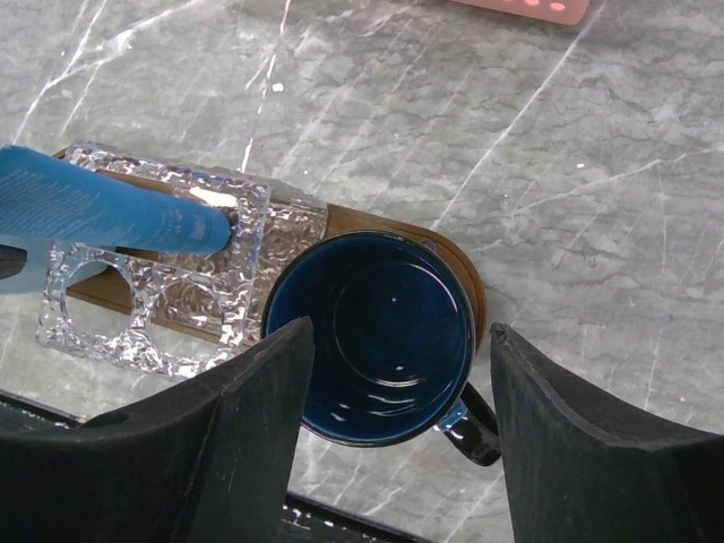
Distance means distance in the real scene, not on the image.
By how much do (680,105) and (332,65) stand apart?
219 millimetres

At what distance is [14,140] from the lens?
381 millimetres

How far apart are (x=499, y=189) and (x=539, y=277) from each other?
0.197ft

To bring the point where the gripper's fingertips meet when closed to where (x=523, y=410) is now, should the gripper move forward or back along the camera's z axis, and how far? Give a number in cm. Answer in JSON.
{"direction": "back", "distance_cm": 5.4}

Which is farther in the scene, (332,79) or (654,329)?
(332,79)

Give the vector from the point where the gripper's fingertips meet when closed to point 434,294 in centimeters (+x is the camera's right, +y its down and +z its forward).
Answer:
(3.0, -0.5, 12.4)

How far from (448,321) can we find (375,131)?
0.13m

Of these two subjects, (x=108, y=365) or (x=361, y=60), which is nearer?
(x=361, y=60)

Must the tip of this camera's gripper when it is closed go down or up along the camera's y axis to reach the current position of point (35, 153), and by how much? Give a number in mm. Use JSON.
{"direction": "up", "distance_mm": 58}

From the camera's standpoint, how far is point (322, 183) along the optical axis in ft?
1.07

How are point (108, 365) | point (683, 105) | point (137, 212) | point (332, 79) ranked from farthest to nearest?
point (108, 365)
point (332, 79)
point (683, 105)
point (137, 212)

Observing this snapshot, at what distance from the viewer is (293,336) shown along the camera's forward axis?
0.13 m

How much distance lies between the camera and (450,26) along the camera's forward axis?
30.6 cm

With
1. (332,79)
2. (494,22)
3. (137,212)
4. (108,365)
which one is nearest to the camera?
(137,212)

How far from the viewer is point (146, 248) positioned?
23.3cm

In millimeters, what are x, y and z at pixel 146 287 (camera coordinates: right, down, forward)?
(-96, 7, 233)

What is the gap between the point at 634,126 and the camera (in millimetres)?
279

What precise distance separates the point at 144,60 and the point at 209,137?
7.5 cm

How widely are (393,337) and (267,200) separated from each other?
0.356 ft

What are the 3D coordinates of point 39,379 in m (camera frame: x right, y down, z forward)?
(-0.229, 0.077, 0.376)

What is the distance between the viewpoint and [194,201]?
227 millimetres

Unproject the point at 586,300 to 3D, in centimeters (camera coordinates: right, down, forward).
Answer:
(13.7, 1.8, 28.5)

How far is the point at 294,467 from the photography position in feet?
1.08

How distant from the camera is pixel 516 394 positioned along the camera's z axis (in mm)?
101

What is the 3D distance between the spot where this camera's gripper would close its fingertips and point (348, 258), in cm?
8.8

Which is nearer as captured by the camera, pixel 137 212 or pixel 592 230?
pixel 137 212

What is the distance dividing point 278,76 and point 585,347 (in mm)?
264
